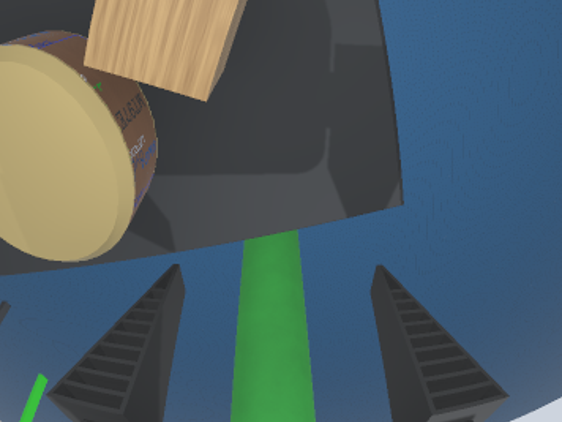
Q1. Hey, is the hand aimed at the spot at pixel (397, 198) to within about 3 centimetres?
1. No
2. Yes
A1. 1

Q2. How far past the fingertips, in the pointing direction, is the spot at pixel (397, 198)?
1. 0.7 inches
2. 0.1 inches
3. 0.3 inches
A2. 1

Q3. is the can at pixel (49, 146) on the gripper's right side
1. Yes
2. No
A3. 2

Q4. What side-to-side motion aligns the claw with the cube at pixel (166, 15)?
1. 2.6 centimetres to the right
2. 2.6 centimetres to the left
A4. 2

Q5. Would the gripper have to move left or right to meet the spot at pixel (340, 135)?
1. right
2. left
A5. 1

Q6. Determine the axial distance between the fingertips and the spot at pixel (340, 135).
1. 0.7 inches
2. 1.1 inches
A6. 1

